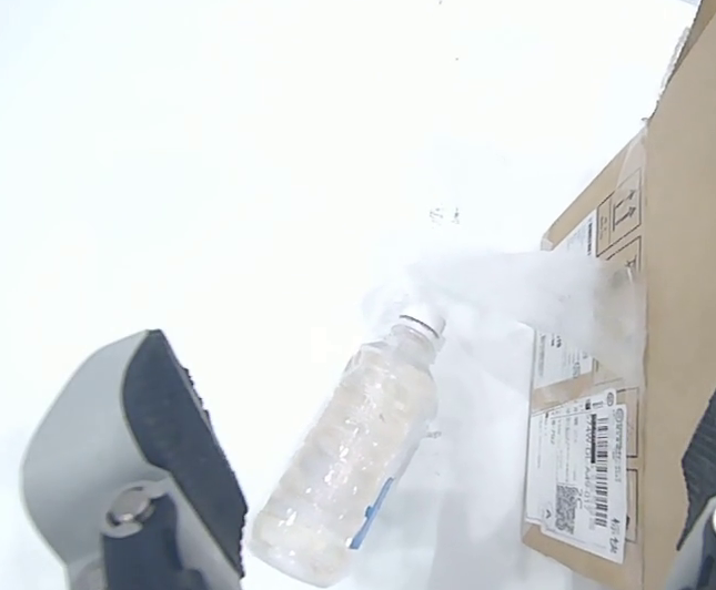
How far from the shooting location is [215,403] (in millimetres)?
368

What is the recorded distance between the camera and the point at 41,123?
41.3cm

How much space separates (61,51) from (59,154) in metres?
0.082

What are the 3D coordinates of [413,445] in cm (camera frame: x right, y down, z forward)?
(3.6, 9.9, 34.4)

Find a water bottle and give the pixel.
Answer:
(346, 453)

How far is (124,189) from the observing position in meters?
0.404

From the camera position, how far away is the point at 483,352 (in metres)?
0.385

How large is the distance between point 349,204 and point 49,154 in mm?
208

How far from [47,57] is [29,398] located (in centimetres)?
24.6

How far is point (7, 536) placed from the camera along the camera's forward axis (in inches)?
13.42

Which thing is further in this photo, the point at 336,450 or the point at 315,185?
the point at 315,185

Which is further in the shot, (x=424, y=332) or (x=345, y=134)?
(x=345, y=134)

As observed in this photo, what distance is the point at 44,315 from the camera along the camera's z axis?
0.378 m

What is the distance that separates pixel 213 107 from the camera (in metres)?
0.423

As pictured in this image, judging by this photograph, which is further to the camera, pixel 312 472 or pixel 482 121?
pixel 482 121

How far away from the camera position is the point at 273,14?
1.465 feet

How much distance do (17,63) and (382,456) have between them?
38.2 centimetres

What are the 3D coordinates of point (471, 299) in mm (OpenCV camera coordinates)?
(85, 3, 395)
